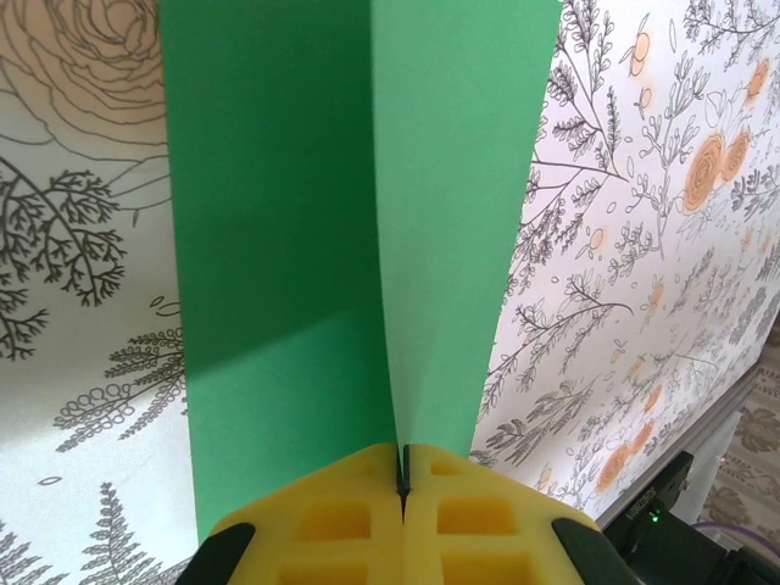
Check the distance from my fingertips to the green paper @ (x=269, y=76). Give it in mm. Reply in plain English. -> The green paper @ (x=269, y=76) lies roughly 77 millimetres from the fingertips.
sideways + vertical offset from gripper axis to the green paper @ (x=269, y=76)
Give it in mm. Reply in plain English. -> The sideways and vertical offset from the gripper's axis to the green paper @ (x=269, y=76) is 24 millimetres to the left and 70 millimetres up.
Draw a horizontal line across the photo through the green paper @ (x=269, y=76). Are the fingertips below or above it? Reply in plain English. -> In the photo, the fingertips are below the green paper @ (x=269, y=76).
